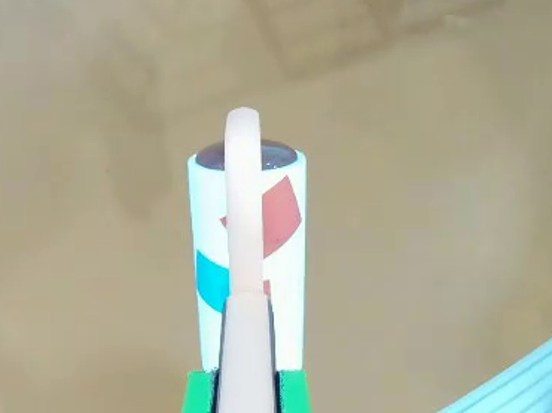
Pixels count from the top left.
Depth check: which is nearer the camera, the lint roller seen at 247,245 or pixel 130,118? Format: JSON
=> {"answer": "lint roller seen at 247,245"}
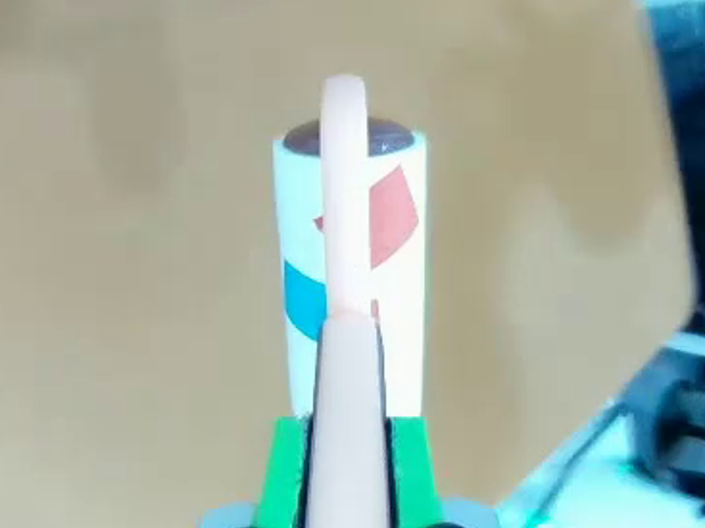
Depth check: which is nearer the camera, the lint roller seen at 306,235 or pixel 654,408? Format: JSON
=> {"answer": "lint roller seen at 306,235"}
